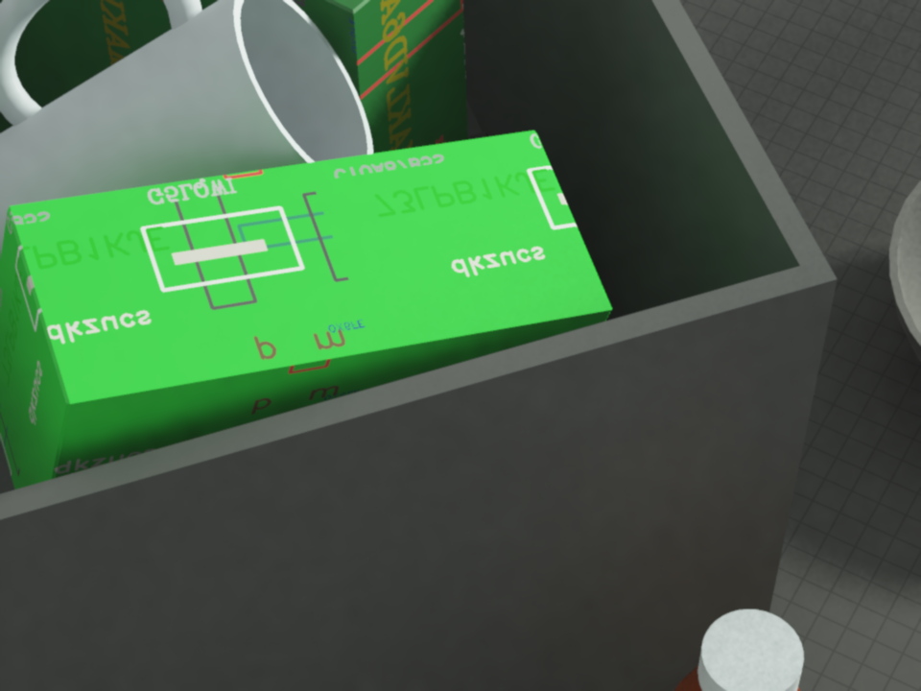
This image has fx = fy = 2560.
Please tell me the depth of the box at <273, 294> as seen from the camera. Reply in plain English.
From the viewpoint of this photo, the box at <273, 294> is 0.710 m away.
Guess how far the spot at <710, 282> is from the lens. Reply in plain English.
The estimated depth of the spot at <710, 282> from the camera is 0.817 m.
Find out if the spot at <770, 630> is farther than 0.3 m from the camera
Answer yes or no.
Yes
